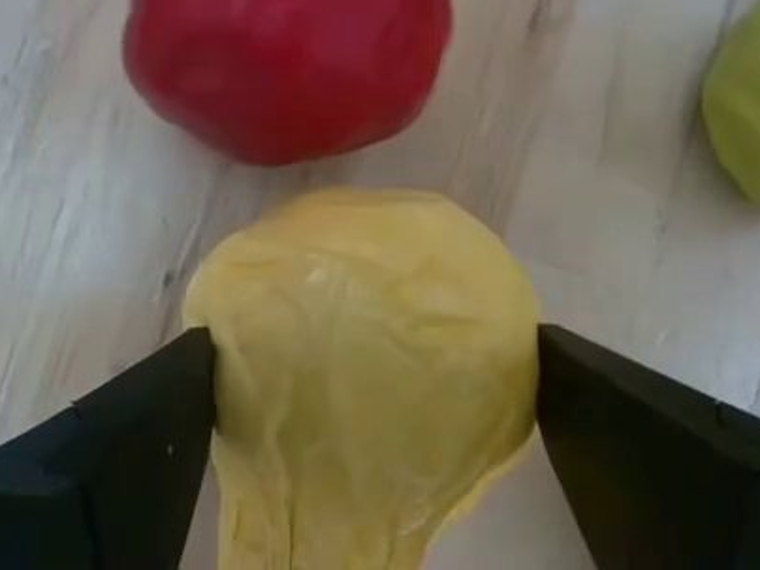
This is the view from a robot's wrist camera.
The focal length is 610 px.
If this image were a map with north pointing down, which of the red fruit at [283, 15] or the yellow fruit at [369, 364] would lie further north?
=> the yellow fruit
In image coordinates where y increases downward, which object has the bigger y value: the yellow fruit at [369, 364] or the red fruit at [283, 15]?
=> the yellow fruit
